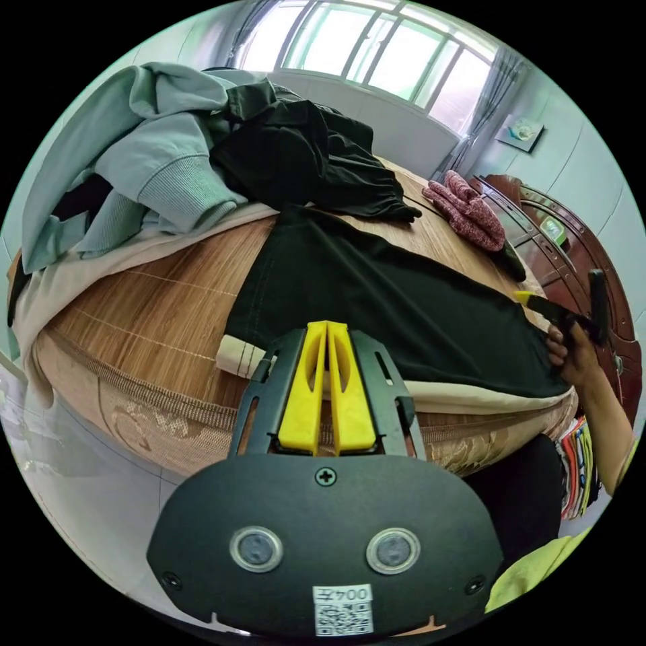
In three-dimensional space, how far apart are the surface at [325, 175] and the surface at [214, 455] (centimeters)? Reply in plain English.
As the crow flies, the surface at [325, 175] to the surface at [214, 455] is 60.5 centimeters.
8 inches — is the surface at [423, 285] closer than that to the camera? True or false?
False
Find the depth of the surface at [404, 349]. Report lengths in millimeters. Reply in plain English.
The camera is separated from the surface at [404, 349] by 279 millimeters.
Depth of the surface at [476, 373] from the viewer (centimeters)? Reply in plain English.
Relative to the camera, the surface at [476, 373] sits at a depth of 29.7 centimeters.
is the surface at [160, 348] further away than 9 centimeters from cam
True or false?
True
